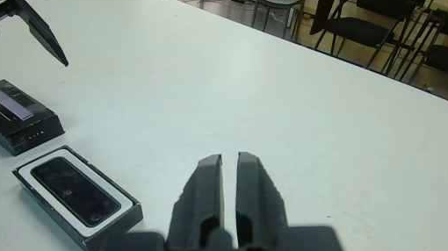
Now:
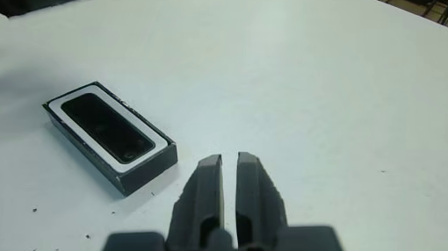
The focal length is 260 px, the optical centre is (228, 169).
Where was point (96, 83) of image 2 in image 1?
[65, 147]
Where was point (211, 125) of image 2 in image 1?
[175, 180]
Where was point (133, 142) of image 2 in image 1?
[100, 204]
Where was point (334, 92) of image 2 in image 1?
[286, 142]
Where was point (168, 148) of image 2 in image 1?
[133, 208]
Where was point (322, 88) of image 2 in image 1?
[276, 138]
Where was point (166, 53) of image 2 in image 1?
[134, 111]
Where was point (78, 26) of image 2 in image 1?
[49, 86]
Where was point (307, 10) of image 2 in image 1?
[263, 64]
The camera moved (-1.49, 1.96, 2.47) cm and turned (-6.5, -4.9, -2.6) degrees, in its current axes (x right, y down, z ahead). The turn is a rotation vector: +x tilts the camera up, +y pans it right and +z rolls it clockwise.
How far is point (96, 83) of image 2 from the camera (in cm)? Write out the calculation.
Same point in image 1: (65, 147)
Lens distortion: small
With the camera's turn undone = (65, 147) rotated by (6.5, 4.9, 2.6) degrees = (94, 112)
Parallax in y = 112 - 83 = 29 px
Pixels from centre = 112 - 169 = -57 px
Depth = (focal length * move down - pixels from centre * move ahead) / parallax = (260 * 1.96 - (-57) * 2.47) / 29 = (509.6 - (-140.79)) / 29 = 650.39 / 29 = 22.4 cm
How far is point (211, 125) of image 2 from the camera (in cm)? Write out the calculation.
Same point in image 1: (175, 180)
Lens distortion: small
With the camera's turn undone = (175, 180) rotated by (6.5, 4.9, 2.6) degrees = (198, 149)
Parallax in y = 149 - 125 = 24 px
Pixels from centre = 149 - 169 = -20 px
Depth = (focal length * move down - pixels from centre * move ahead) / parallax = (260 * 1.96 - (-20) * 2.47) / 24 = (509.6 - (-49.4)) / 24 = 559 / 24 = 23.3 cm
